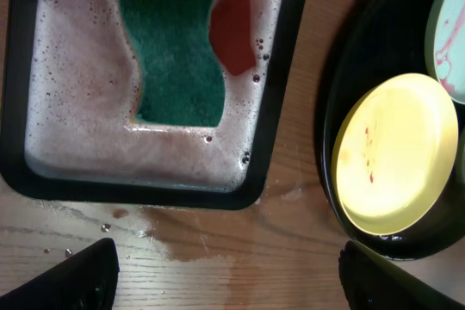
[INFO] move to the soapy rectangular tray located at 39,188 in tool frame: 13.8 centimeters to the left, then 3.8 centimeters down, then 10.0 centimeters forward.
